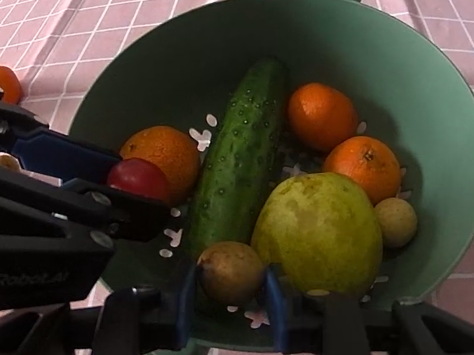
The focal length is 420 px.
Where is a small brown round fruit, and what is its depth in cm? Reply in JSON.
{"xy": [229, 272], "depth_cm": 13.8}
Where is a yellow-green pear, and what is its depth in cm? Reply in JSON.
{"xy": [317, 233], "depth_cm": 16.9}
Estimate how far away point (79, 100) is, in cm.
32.4
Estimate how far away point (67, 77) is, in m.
0.34
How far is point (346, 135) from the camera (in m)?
0.23
